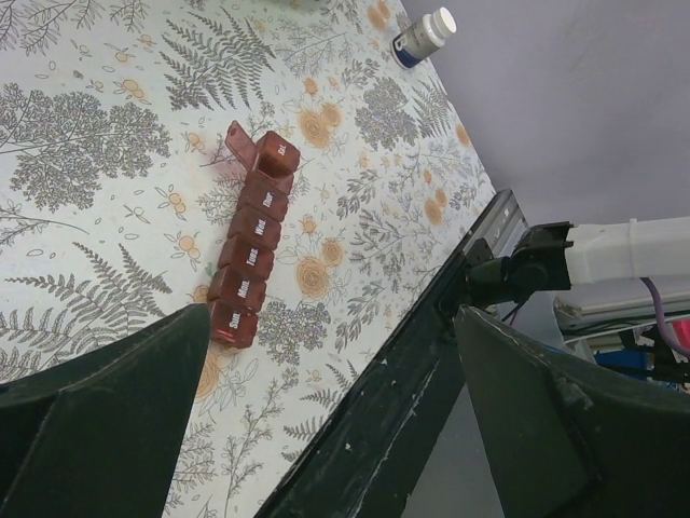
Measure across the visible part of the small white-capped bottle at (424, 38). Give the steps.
Real size: about 4.9 cm
Edges: (413, 23), (434, 51)
Size in the image = sqrt((434 - 413)^2 + (51 - 23)^2) = 35 px
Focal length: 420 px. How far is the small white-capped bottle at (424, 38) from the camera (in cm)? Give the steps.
Distance = focal length * real size / size in the image = 420 * 4.9 / 35 = 58.8 cm
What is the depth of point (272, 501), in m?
0.33
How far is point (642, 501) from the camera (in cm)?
6.3
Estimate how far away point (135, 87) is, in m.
0.33
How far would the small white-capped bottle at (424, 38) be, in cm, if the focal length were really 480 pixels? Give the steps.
Distance = focal length * real size / size in the image = 480 * 4.9 / 35 = 67.2 cm
